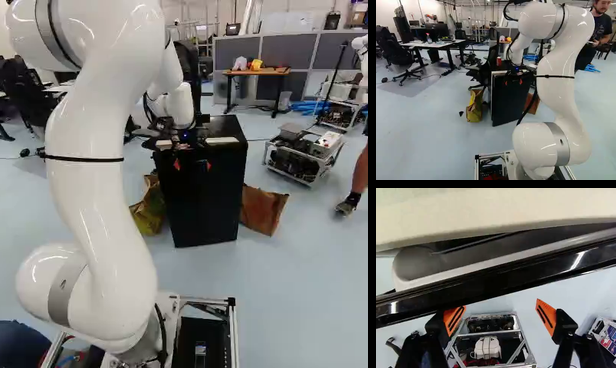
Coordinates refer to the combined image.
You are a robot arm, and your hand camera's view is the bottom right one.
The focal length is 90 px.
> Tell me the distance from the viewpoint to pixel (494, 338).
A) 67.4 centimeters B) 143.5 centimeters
A)
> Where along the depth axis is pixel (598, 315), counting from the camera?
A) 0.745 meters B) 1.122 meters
B)
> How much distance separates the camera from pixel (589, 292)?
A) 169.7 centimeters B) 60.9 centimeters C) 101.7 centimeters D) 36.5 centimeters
C)
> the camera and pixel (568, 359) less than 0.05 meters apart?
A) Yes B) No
B)
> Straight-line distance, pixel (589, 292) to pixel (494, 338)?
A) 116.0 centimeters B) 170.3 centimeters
A)
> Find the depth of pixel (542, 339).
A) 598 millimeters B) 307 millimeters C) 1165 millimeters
C)
